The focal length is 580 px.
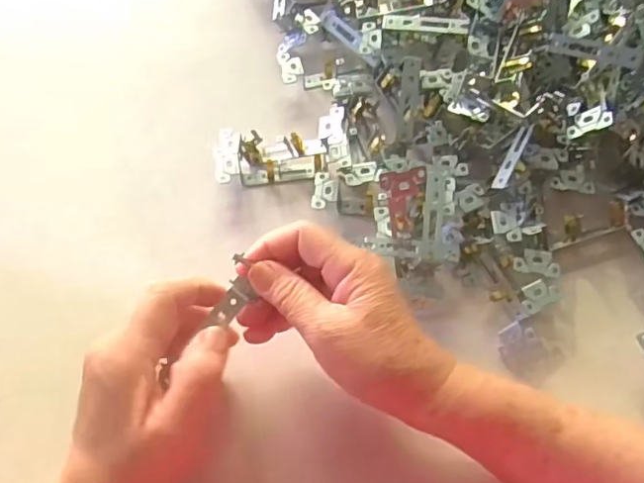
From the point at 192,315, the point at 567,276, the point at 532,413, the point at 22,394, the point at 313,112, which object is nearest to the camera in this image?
the point at 532,413

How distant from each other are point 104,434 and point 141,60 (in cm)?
35.8

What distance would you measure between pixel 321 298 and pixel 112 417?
129 millimetres

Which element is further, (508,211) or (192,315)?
(508,211)

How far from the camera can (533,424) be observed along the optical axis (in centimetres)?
30.9

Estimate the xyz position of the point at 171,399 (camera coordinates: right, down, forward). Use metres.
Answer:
(-0.079, 0.083, 0.300)

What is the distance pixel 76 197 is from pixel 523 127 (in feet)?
1.14

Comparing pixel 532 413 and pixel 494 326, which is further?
pixel 494 326

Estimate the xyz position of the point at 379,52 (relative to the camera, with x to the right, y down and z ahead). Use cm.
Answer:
(4.8, -15.7, 48.9)

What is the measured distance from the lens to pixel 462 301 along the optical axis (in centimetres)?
42.7

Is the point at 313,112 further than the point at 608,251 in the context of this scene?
Yes

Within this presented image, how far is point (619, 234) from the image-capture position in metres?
0.44

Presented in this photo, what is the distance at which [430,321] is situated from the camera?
16.49 inches

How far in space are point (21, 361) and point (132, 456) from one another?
16.1 centimetres

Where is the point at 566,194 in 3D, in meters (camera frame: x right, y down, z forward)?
(0.192, -0.037, 0.462)

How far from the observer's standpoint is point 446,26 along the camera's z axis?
469 mm

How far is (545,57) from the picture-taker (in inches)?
19.24

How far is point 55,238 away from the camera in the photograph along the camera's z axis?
1.431 feet

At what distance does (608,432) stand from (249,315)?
0.705ft

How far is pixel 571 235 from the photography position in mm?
440

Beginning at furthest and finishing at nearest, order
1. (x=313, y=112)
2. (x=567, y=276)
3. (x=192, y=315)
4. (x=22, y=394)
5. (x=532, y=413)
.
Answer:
(x=313, y=112)
(x=567, y=276)
(x=22, y=394)
(x=192, y=315)
(x=532, y=413)

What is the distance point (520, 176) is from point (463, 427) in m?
0.22

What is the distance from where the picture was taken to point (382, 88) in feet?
1.63
